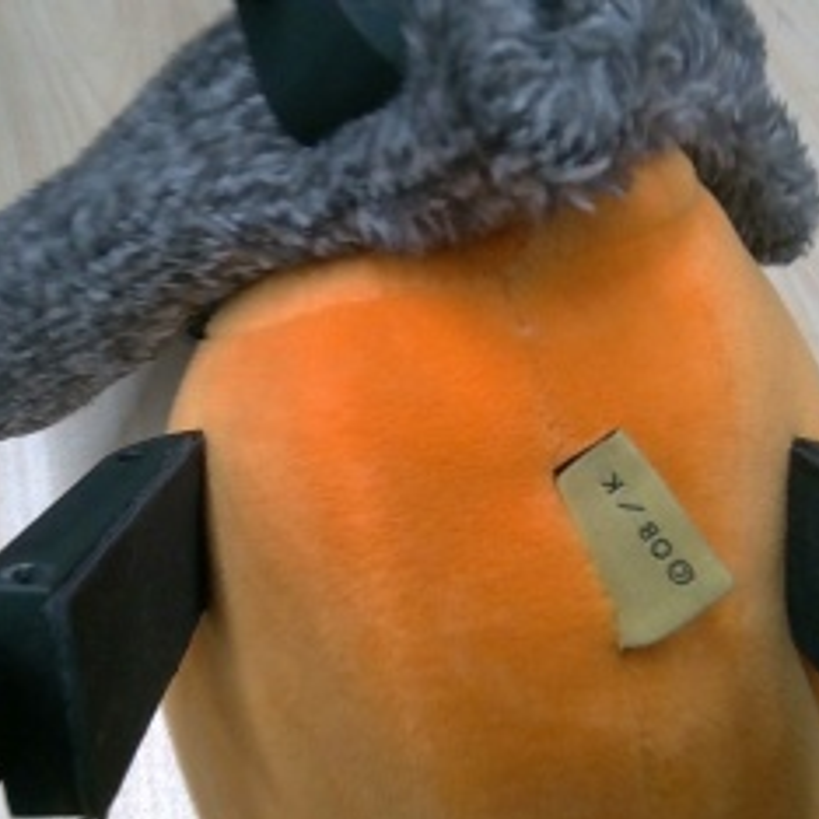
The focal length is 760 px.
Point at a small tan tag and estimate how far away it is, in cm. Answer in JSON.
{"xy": [642, 537], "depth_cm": 9.2}
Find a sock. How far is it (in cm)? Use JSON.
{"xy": [372, 194], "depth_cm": 8.3}
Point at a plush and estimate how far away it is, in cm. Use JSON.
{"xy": [442, 579], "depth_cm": 8.9}
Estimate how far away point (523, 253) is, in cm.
9.2
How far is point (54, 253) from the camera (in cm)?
10.4
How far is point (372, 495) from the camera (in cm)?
9.0
